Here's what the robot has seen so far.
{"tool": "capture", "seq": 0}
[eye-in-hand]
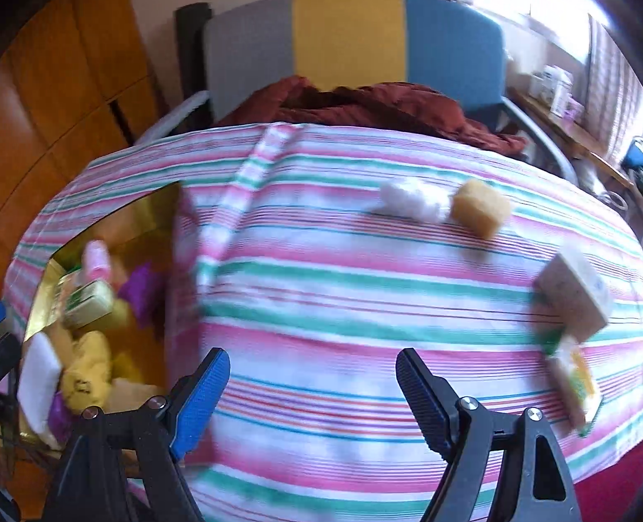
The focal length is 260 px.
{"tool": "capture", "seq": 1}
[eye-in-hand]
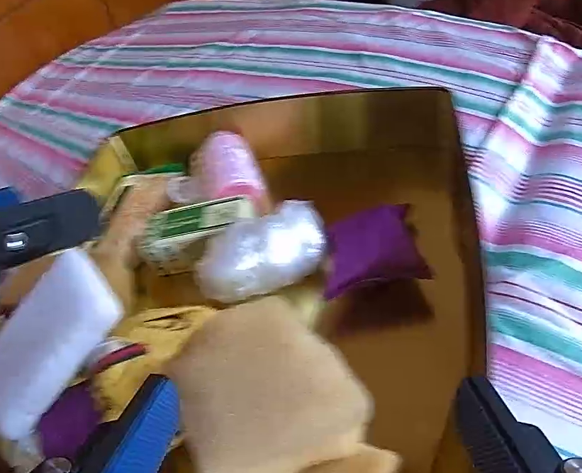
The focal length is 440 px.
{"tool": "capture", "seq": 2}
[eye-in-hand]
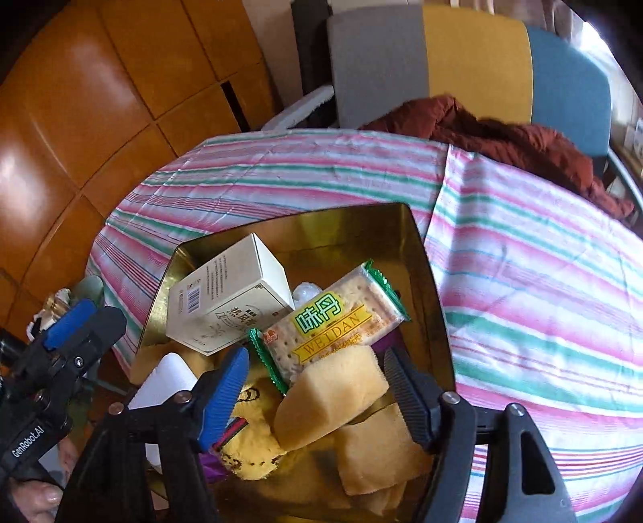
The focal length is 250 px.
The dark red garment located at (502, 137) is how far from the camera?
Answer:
0.333m or so.
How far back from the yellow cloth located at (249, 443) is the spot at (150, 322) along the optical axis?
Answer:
Around 0.092m deeper.
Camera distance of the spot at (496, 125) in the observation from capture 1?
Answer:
Its depth is about 0.301m.
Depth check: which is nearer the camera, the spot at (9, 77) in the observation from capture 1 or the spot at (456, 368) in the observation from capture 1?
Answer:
the spot at (456, 368) in the observation from capture 1
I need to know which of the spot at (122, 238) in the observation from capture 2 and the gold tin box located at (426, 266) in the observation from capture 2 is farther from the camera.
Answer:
It's the spot at (122, 238) in the observation from capture 2.
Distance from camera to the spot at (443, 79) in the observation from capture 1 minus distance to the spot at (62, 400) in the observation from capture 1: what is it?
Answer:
The spot at (443, 79) in the observation from capture 1 sits 0.169m further back.
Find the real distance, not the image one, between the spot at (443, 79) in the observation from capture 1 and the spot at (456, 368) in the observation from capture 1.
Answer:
approx 0.271m
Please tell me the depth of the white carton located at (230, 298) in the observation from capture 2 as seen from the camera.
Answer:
About 0.160m.
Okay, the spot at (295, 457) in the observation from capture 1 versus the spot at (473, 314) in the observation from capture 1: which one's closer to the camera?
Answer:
That would be the spot at (295, 457) in the observation from capture 1.
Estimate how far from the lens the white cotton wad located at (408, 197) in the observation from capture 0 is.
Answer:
0.236m or so.
